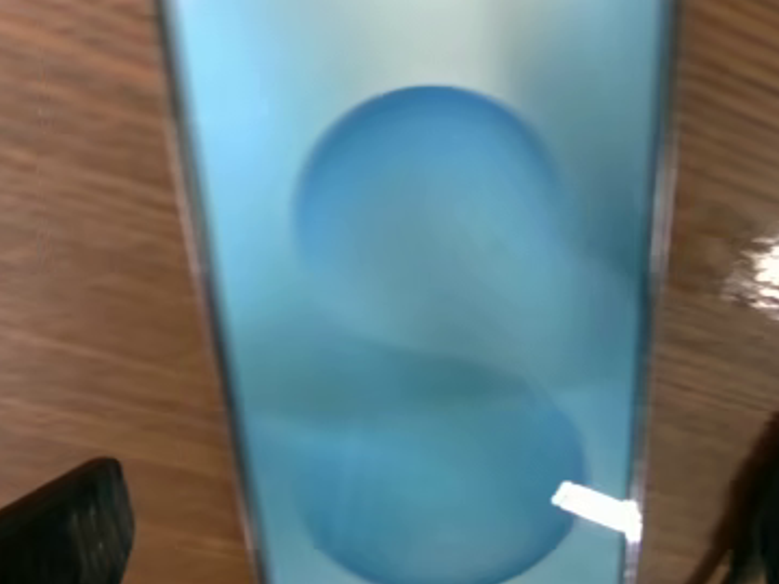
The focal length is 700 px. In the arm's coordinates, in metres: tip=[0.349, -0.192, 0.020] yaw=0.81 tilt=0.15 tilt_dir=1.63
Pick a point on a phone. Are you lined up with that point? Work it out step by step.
Phone: pixel (416, 27)
Going straight down, the gripper lands at: (429, 381)
Error right in the image ≈ -0.001 m
Error up in the image ≈ 0.059 m
Image right, in the arm's axes = (cos(yaw), sin(yaw)) = (cos(0.81), sin(0.81)) = (0.689, 0.724)
Image up, in the arm's axes = (-sin(yaw), cos(yaw)) = (-0.724, 0.689)
Move = error right × image right + error up × image up = -0.001 × (0.689, 0.724) + 0.059 × (-0.724, 0.689) = (-0.043, 0.040) m
Goal = tip + move = (0.349, -0.192) + (-0.043, 0.040) = (0.306, -0.152) m
Distance to move = √((-0.043)² + 0.040²) = 0.059 m
Lined up (within 0.02 m)? 0.059 ≥ 0.02, so no
